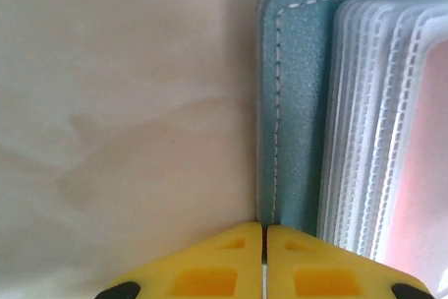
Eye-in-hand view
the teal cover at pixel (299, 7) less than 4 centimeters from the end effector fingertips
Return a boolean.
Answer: false
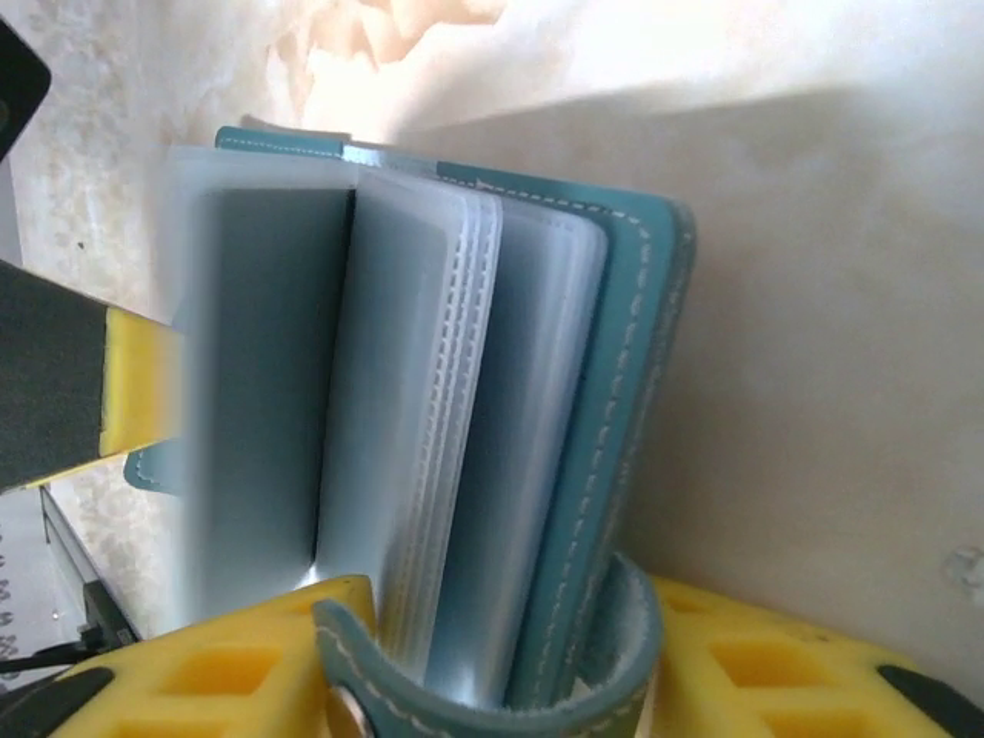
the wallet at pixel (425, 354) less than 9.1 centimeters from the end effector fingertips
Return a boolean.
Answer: true
